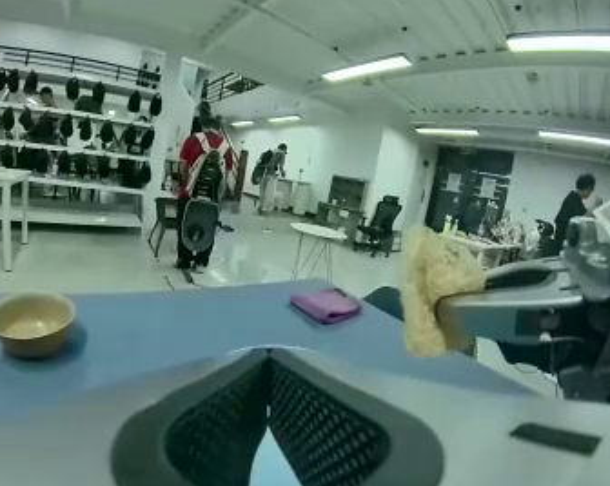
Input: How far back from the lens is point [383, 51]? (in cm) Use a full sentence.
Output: Point [383, 51] has a depth from the camera of 279.1 centimetres.
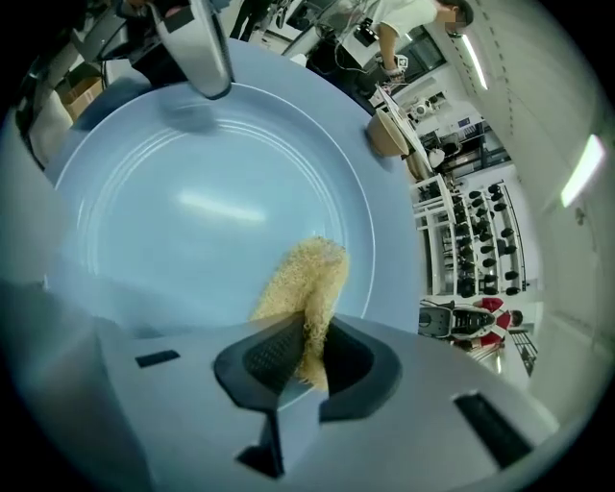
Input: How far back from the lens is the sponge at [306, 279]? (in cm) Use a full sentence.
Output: The sponge at [306, 279] has a depth from the camera of 11.6 centimetres.
